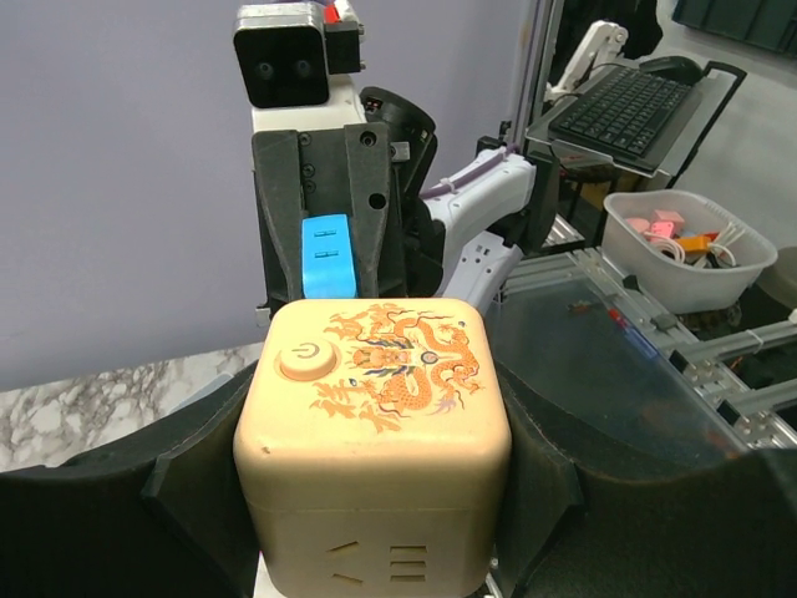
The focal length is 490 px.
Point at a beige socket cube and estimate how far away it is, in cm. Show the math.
Position in the image: (371, 436)
Endpoints: (234, 450), (509, 446)
Apparent size = √((509 - 234)² + (450 - 446)²) = 275 px
True size ≈ 5.3 cm
Depth = focal length × true size / apparent size = 490 × 5.3 / 275 = 9.4 cm
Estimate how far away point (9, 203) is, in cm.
60.8
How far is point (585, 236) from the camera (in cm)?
112.7
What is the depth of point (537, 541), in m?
0.08
